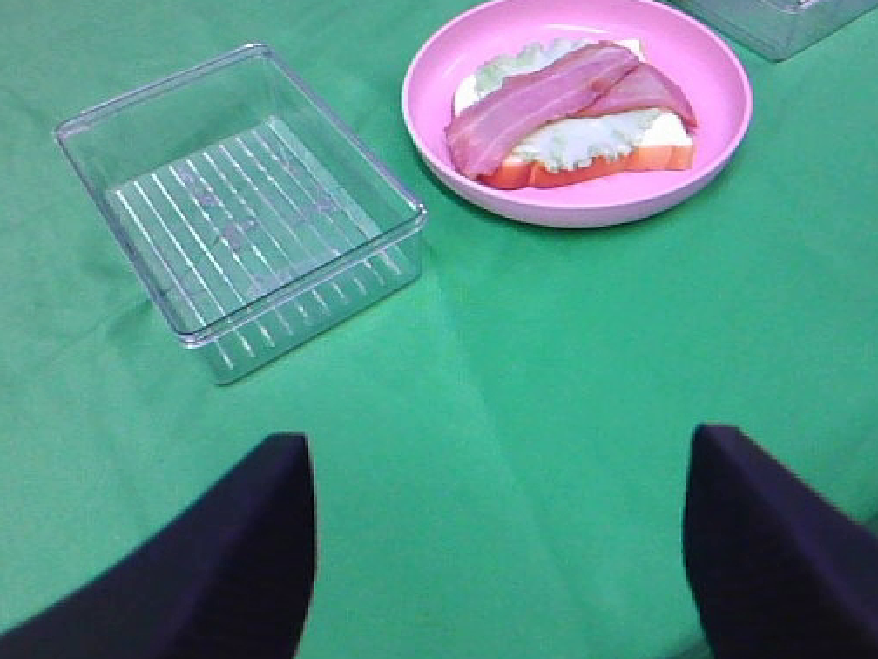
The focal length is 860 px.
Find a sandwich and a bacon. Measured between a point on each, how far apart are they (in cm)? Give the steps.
Sandwich: at (554, 114), depth: about 50.9 cm
Bacon: at (600, 79), depth: about 51.9 cm
Offset across the image: about 3.6 cm
Depth offset = 51.9 - 50.9 = 1.0 cm
Straight-line distance = sqrt(offset across the image^2 + depth offset^2) = sqrt(3.6^2 + 1.0^2) = 3.7 cm
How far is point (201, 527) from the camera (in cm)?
9.0
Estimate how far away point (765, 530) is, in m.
0.091
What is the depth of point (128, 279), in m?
0.475
